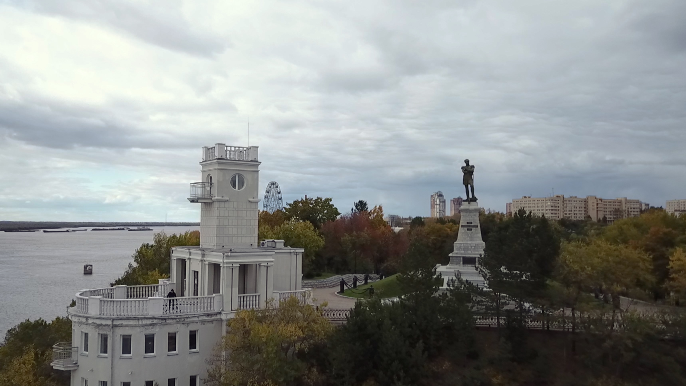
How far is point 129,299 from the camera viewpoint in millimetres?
28430

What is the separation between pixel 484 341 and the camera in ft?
98.5

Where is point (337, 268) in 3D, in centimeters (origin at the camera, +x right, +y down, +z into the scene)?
(-71, 896, 6675)

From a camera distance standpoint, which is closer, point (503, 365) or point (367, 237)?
point (503, 365)

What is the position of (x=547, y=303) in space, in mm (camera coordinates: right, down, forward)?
(10622, 5746, 29416)

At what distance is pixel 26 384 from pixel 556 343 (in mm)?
27951

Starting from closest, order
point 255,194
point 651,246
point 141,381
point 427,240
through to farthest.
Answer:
1. point 141,381
2. point 255,194
3. point 651,246
4. point 427,240

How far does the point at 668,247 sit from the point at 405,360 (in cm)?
2580

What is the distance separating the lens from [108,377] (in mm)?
27197

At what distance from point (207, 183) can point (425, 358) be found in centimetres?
1574

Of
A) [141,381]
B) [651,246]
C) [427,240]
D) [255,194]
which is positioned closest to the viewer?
[141,381]

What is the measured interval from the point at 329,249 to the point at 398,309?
127ft

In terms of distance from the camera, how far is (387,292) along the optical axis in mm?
43974

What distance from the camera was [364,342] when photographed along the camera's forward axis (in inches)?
1091

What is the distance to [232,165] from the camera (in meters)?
32.6

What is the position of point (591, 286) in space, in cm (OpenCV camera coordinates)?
(1440, 544, 3288)

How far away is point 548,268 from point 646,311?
20.7ft

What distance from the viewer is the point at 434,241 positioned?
202 feet

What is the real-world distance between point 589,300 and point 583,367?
529cm

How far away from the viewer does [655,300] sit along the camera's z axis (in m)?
38.9

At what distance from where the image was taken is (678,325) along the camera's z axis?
2651 centimetres

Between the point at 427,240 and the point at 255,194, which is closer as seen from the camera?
the point at 255,194
